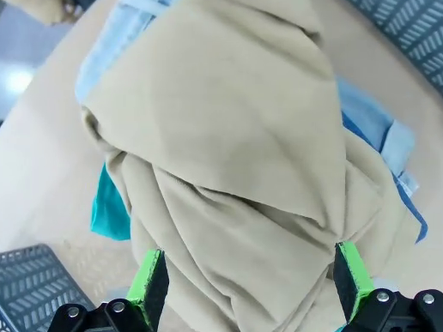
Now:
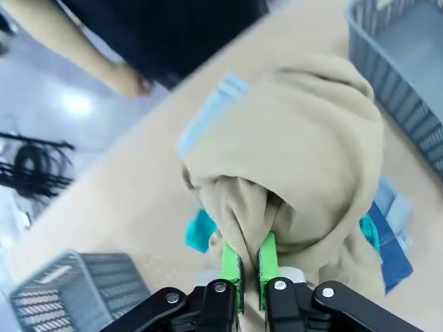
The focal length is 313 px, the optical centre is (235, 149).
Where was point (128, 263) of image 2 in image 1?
[48, 257]
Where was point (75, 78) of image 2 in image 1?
[5, 51]
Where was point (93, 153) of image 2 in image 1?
hidden
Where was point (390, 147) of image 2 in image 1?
[372, 58]
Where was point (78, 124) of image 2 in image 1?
[13, 99]
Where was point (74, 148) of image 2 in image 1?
hidden
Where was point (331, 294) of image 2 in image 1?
on the gripper
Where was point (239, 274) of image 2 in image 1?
on the gripper
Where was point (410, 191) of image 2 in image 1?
[407, 115]
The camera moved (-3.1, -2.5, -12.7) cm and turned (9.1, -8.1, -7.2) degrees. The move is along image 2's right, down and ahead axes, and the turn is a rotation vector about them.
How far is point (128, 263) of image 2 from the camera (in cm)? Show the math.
Same point in image 1: (48, 257)
Lens distortion: too large to triangulate
Depth ≈ 44.9 cm
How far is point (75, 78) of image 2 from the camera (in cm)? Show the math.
Same point in image 1: (5, 51)
Lens distortion: too large to triangulate
Depth ≈ 172.8 cm
